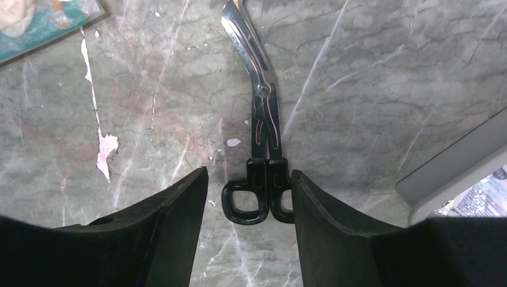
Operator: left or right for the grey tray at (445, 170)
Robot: Right
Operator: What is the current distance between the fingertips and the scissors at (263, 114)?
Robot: 3.6 centimeters
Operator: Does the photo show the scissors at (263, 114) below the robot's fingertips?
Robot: No
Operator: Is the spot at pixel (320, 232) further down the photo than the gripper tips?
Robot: Yes
